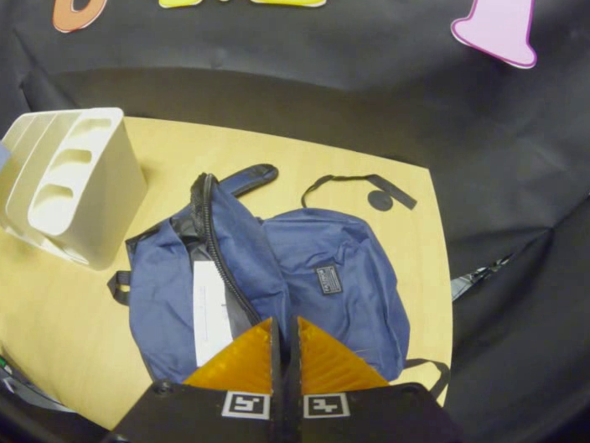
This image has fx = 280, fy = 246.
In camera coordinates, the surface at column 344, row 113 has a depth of 21 inches.
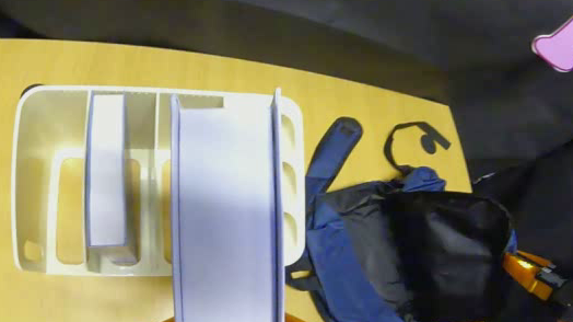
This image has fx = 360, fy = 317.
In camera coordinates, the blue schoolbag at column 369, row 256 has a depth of 21 inches.
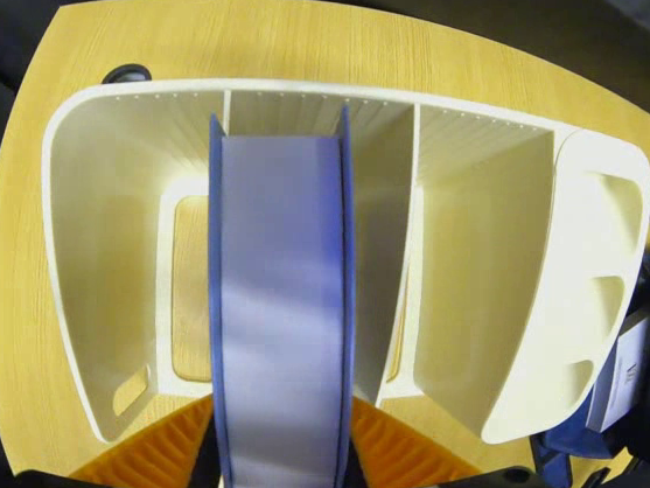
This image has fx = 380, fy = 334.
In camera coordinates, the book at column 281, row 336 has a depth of 4 inches.
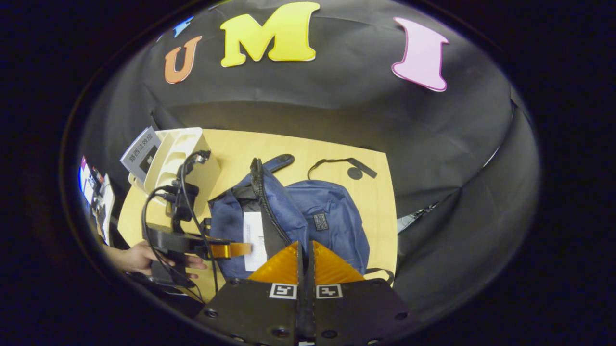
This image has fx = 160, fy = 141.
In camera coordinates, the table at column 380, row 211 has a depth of 18 inches.
